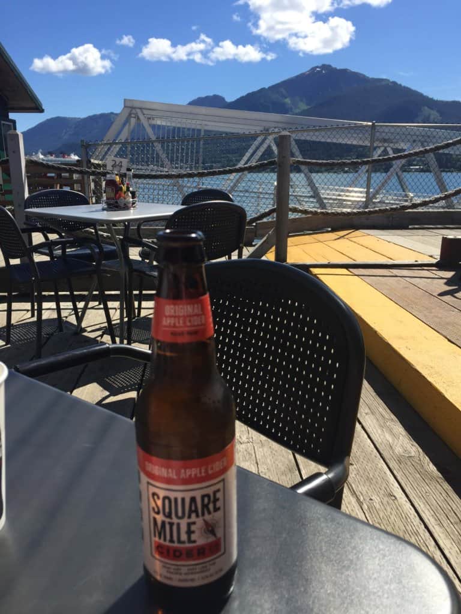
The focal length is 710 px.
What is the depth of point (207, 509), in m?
0.433
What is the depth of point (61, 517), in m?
0.471
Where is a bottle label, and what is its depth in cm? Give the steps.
Location: (188, 517)
Endpoints: (188, 586), (189, 461)
Apparent size = √((189 - 188)² + (586 - 461)²) = 125 px
True size ≈ 7.6 cm
Depth = focal length · true size / apparent size = 710 · 7.6 / 125 = 43.2 cm
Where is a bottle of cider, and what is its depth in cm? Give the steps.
Location: (187, 439)
Endpoints: (178, 230), (190, 602)
Apparent size = √((190 - 178)² + (602 - 230)²) = 372 px
True size ≈ 22.8 cm
Depth = focal length · true size / apparent size = 710 · 22.8 / 372 = 43.5 cm
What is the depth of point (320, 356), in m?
0.608
